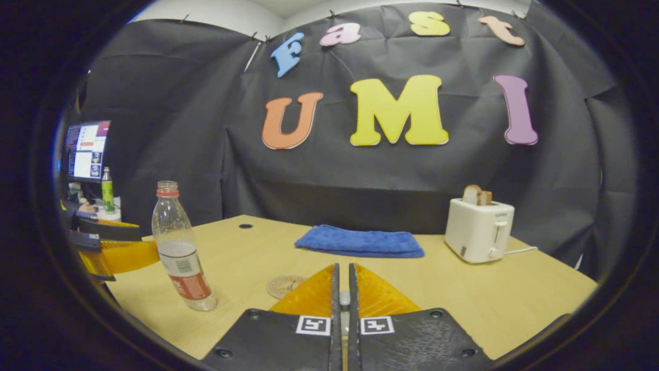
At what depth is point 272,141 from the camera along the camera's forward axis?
2.798 ft

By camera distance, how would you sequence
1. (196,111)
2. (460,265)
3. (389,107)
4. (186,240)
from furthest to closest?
(196,111)
(389,107)
(460,265)
(186,240)

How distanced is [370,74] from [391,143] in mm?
335

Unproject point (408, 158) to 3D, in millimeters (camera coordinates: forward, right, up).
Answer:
(598, 251, 99)

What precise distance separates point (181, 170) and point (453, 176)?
4.020 ft

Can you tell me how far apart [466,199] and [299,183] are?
1.932 ft

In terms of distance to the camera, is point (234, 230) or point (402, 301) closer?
point (402, 301)

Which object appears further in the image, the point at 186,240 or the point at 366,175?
the point at 366,175

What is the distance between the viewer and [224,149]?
2.997 ft

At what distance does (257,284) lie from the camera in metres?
0.326

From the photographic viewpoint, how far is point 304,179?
2.526ft

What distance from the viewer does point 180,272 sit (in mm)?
179

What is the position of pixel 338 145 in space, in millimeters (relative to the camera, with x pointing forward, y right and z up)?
(719, 32, 165)

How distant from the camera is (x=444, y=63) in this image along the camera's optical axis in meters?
0.508

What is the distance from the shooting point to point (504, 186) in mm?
453

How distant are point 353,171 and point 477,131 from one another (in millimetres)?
447

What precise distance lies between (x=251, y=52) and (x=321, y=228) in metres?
1.216

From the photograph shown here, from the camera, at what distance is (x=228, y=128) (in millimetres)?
895

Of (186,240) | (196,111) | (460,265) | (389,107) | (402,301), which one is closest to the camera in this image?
(402,301)

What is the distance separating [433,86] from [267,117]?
740 mm

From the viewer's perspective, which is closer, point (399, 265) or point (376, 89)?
point (399, 265)

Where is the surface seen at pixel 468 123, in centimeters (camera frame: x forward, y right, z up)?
(48.8, 42.8, 22.5)

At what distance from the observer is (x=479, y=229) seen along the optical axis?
0.333 meters
